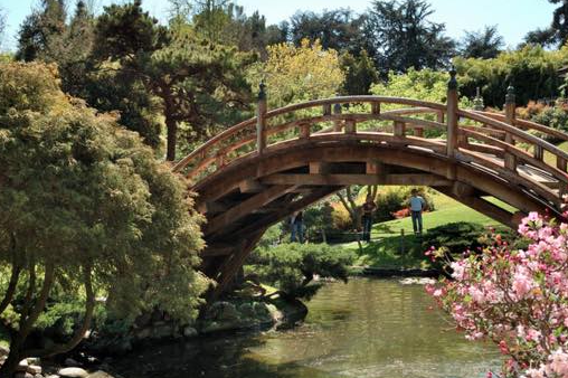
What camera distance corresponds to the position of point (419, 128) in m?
14.7

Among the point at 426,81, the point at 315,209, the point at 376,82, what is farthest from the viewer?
the point at 376,82

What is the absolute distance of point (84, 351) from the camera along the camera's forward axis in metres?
16.1

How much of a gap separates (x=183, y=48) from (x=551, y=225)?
18595 mm

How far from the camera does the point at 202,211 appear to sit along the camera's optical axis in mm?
16659

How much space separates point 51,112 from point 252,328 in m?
10.2

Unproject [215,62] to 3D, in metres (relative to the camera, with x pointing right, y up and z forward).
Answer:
(-1.99, 3.69, 23.19)

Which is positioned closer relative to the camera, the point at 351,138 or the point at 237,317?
the point at 351,138

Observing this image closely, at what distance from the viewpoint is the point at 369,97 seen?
44.3 feet

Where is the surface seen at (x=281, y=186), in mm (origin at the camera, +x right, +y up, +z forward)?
(-51, 59, 16241)

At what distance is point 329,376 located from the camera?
47.2 ft

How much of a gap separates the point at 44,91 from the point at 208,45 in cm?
1503

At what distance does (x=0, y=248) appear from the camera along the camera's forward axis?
9.94m

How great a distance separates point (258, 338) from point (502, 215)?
23.4 ft

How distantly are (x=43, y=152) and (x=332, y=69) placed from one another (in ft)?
112

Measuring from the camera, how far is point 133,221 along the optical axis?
10.2 metres

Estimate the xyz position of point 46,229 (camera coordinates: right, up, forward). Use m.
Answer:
(-2.56, -0.44, 8.82)

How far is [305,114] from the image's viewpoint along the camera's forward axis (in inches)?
1088

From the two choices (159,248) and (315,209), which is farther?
(315,209)

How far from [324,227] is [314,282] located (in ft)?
28.2

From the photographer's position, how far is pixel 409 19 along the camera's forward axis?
59.4 metres

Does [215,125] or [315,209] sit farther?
[315,209]

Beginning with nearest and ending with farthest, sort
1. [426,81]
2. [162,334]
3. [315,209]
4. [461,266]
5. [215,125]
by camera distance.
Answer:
[461,266]
[162,334]
[215,125]
[315,209]
[426,81]
